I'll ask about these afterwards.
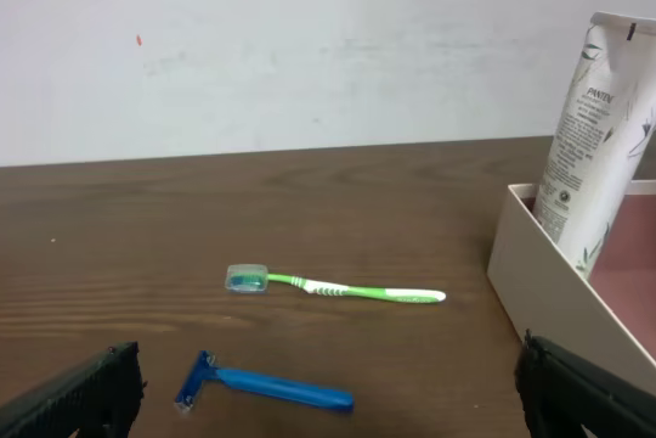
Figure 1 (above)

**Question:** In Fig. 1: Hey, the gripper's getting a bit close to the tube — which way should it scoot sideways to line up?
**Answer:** right

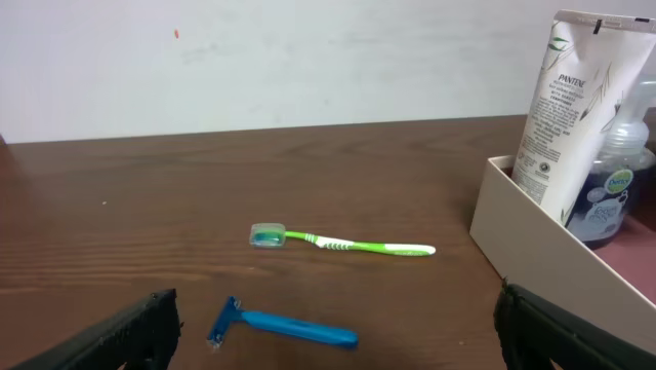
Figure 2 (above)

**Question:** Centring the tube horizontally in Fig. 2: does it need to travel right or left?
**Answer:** left

